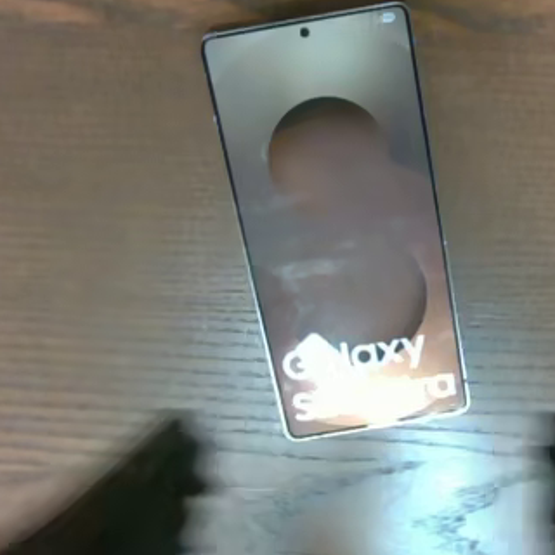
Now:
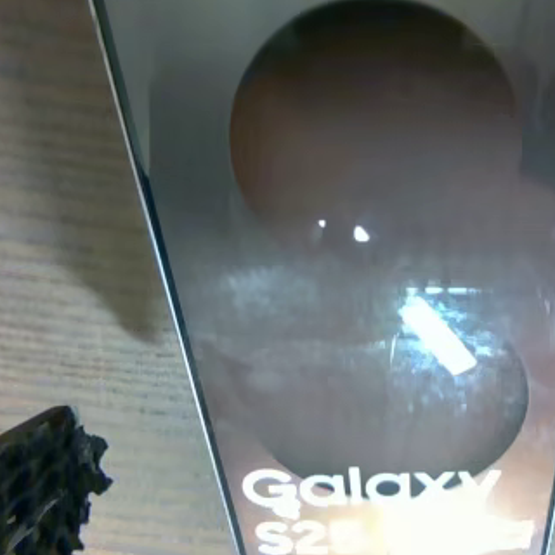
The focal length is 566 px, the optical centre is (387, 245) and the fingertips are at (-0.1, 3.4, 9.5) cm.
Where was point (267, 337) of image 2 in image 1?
[289, 260]
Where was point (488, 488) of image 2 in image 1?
[419, 348]
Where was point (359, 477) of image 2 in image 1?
[347, 350]
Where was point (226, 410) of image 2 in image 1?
[274, 314]
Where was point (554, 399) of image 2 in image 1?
[439, 280]
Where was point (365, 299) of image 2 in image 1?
[335, 233]
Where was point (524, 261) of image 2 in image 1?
[403, 203]
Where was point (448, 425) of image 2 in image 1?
[389, 310]
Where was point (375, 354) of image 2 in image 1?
[343, 265]
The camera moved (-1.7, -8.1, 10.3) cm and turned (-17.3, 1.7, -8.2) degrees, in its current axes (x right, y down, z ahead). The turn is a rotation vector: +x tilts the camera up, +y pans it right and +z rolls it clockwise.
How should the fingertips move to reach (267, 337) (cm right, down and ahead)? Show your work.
In image 1: (289, 260)
Lens distortion: small
With the camera's turn undone = (289, 260) rotated by (17.3, -1.7, 8.2) degrees = (278, 69)
Parallax in y = 69 - 337 = -268 px
Pixels from centre = 69 - 245 = -176 px
Depth = (focal length × move down - pixels from centre × move ahead) / parallax = (566 × (-8.1) - (-176) × 10.3) / (-268) = (-4584.6 - (-1812.8)) / (-268) = -2771.8 / (-268) = 10.3 cm
Right of the camera = (x - centre x) × depth / focal length = (267 - 387) × 10.3 / 566 = -2.2 cm
Down from the camera = (y - centre y) × depth / focal length = (337 - 245) × 10.3 / 566 = 1.7 cm
From the fingertips = (right, down, depth) - fingertips = (-2.2, 1.7, 10.3) - (-0.1, 3.4, 9.5) = (-2.1, -1.7, 0.8) cm
Is that point where the fingertips would close? maybe
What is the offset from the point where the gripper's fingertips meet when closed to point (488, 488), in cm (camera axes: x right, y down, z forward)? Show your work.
In image 1: (419, 348)
Lens distortion: small
With the camera's turn undone = (419, 348) rotated by (17.3, -1.7, 8.2) degrees = (399, 178)
Parallax in y = 178 - 488 = -310 px
Pixels from centre = 178 - 245 = -67 px
Depth = (focal length × move down - pixels from centre × move ahead) / parallax = (566 × (-8.1) - (-67) × 10.3) / (-310) = (-4584.6 - (-690.1)) / (-310) = -3894.5 / (-310) = 12.6 cm
Right of the camera = (x - centre x) × depth / focal length = (488 - 387) × 12.6 / 566 = 2.2 cm
Down from the camera = (y - centre y) × depth / focal length = (488 - 245) × 12.6 / 566 = 5.4 cm
From the fingertips = (right, down, depth) - fingertips = (2.2, 5.4, 12.6) - (-0.1, 3.4, 9.5) = (2.3, 2.0, 3.1) cm
Is that point where the fingertips would close? no
